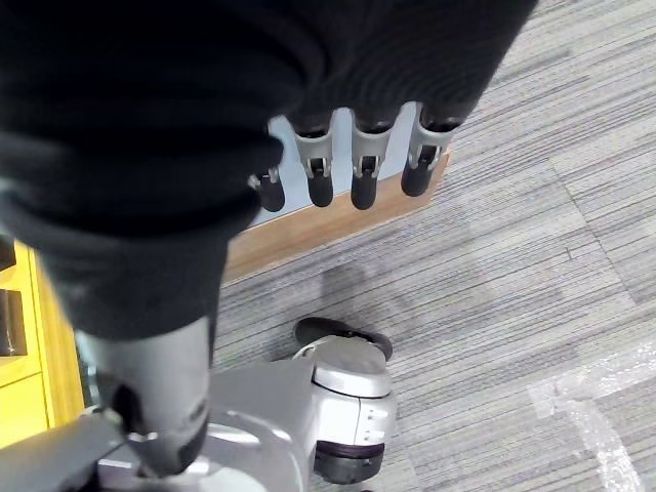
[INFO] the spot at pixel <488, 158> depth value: 66.4 cm
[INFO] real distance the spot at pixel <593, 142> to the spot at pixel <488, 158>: 20.3 cm
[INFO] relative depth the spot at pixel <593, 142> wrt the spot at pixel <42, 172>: 59.5 cm
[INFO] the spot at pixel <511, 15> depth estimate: 6.2 cm
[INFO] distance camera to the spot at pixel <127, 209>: 4.9 cm
